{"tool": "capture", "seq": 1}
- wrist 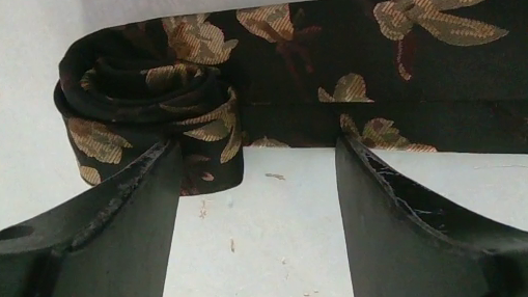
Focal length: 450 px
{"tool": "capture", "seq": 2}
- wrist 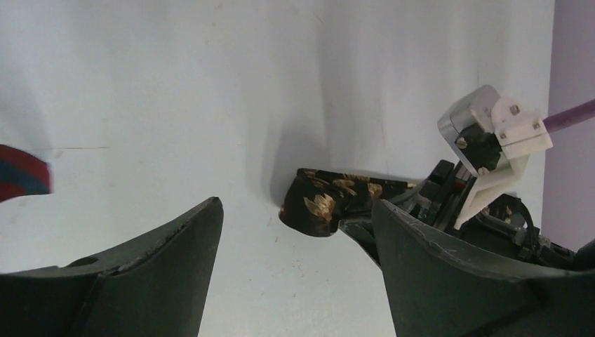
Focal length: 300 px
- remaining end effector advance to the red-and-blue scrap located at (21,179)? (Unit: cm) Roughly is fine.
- Ignoring sideways offset, the red-and-blue scrap located at (21,179) is ahead of the fingertips along the approach axis by 1 cm.
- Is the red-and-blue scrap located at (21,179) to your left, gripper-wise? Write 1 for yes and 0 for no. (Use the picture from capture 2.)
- 1
